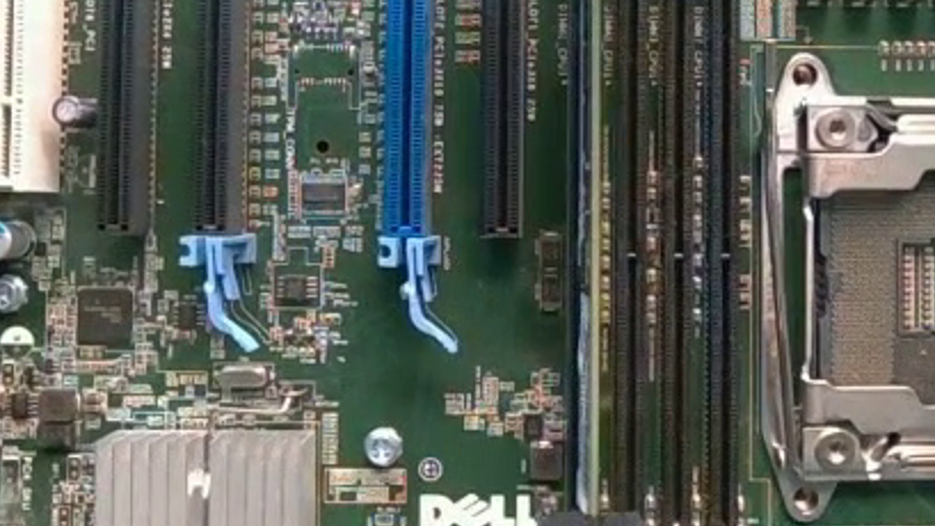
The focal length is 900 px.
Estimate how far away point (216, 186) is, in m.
0.191
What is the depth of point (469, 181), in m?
0.200
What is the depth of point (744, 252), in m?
0.200
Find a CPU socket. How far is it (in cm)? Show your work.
Location: (931, 353)
Edge pixels: (931, 100), (934, 480)
Size in pixels = √((934 - 931)² + (480 - 100)²) = 380 px
Real size ≈ 8.3 cm
Depth = focal length × real size / size in pixels = 900 × 8.3 / 380 = 19.7 cm
